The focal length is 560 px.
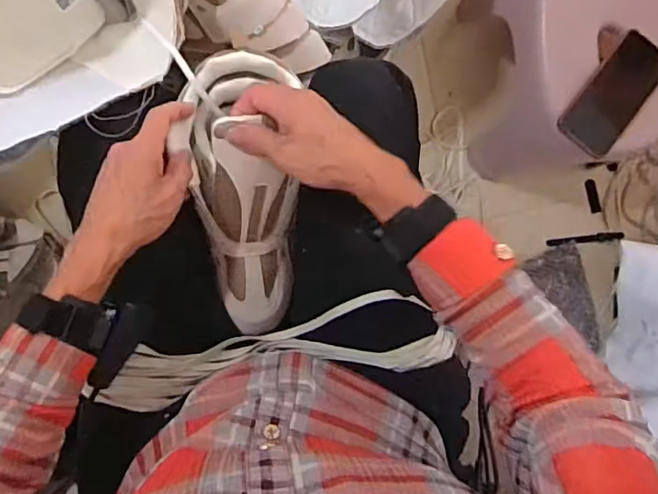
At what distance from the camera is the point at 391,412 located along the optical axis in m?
0.451

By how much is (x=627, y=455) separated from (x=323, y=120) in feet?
0.928

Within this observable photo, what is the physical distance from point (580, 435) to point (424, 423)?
141 mm

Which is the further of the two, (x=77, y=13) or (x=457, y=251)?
(x=77, y=13)

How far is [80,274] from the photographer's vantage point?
0.379m

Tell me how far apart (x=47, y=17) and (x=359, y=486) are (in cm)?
45.0

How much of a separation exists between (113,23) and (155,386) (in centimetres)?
34.0

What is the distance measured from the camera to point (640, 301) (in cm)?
94.7

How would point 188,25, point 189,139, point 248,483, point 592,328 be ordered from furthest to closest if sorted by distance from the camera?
point 592,328 > point 188,25 > point 189,139 > point 248,483

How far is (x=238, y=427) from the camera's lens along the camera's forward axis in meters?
0.403

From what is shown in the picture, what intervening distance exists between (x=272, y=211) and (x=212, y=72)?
134 millimetres

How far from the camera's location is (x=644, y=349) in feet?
3.135

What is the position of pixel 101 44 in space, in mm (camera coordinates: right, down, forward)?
(-208, -185, 493)

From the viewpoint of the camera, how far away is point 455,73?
3.034 ft

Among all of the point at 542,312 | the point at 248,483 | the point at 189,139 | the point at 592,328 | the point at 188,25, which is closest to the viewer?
the point at 248,483

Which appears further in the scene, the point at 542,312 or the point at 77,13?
the point at 77,13

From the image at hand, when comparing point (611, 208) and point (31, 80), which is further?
point (611, 208)

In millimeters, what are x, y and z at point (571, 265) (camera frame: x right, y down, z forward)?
(402, 31, 965)

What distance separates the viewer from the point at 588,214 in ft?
3.270

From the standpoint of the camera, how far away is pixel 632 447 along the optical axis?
12.95 inches

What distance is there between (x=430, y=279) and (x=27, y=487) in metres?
0.304

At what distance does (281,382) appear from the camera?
0.446 metres

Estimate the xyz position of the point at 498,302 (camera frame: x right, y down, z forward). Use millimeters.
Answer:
(111, 37, 379)
